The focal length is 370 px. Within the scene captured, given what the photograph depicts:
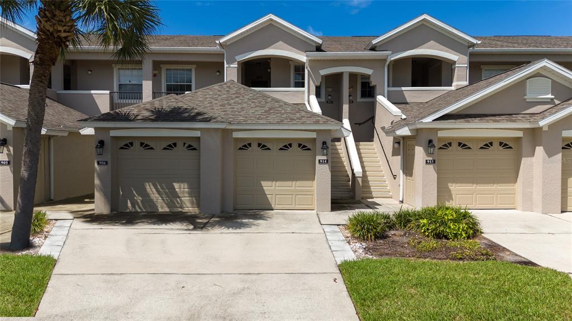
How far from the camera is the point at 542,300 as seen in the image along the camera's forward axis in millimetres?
5121

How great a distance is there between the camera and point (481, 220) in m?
10.4

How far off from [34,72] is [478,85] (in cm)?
1344

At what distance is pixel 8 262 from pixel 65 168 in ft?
28.3

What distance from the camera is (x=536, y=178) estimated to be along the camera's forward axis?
38.3 feet

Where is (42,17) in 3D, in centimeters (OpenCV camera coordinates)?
(-498, -293, 753)

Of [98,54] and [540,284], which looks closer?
[540,284]

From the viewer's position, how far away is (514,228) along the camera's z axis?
945 cm

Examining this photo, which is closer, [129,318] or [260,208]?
[129,318]

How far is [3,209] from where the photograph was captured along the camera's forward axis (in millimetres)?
11672

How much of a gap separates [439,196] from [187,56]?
523 inches

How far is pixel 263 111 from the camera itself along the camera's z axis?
39.2ft

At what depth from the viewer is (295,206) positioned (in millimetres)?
11703

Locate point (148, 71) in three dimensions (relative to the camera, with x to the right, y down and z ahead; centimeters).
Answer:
(-667, -434, 1791)

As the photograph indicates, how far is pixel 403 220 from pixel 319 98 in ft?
36.1

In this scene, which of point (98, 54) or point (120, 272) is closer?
point (120, 272)

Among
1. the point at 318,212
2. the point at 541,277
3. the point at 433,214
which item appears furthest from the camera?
the point at 318,212

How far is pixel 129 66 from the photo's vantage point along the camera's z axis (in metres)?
18.9

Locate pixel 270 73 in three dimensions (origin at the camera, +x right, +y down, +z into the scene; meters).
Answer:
(-0.83, -4.72, 19.94)

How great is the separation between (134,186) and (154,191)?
2.09 feet

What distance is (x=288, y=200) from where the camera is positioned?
1173 cm

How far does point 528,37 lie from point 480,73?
4.18 meters

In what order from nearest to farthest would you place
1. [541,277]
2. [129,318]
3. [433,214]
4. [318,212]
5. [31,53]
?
1. [129,318]
2. [541,277]
3. [433,214]
4. [318,212]
5. [31,53]
